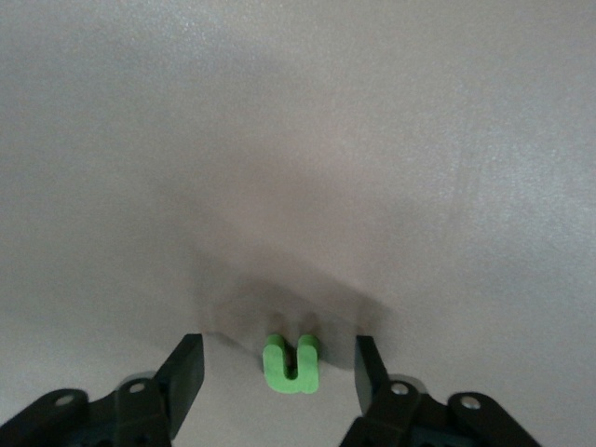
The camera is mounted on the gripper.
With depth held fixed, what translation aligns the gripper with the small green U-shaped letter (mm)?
3 mm right / 1 mm down
